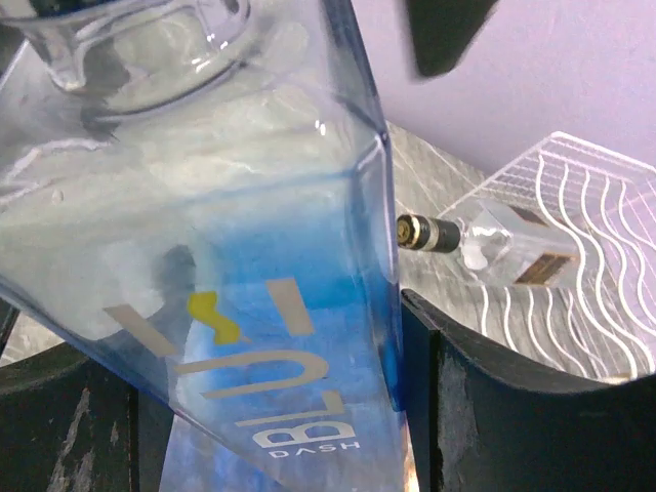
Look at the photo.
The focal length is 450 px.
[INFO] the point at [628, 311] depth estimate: 61.8 cm
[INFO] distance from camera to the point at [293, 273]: 6.3 cm
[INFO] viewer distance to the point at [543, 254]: 42.2 cm
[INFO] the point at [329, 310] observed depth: 7.2 cm
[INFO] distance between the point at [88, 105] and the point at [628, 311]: 72.1 cm
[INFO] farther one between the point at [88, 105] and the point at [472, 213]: the point at [472, 213]
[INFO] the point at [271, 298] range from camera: 6.8 cm
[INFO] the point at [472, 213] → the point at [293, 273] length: 39.9 cm
